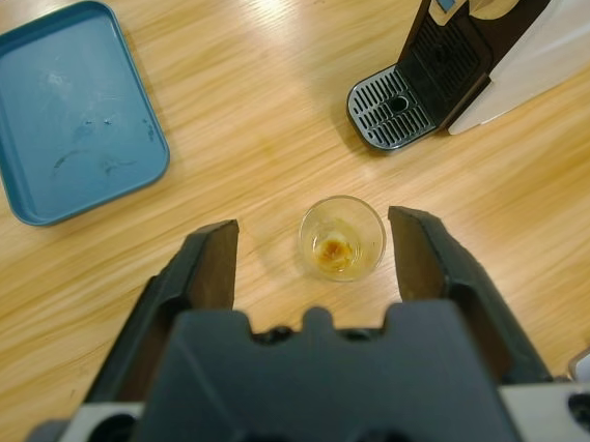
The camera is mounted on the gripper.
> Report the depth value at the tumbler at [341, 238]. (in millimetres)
Approximately 327 mm
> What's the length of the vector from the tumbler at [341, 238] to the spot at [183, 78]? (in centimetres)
Approximately 25.7 cm
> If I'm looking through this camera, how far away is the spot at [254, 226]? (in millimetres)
Approximately 333 mm
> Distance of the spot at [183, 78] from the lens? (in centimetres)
Approximately 37.1 cm
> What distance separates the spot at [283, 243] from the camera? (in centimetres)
Approximately 32.8 cm
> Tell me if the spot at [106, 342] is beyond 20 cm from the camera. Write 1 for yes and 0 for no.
1
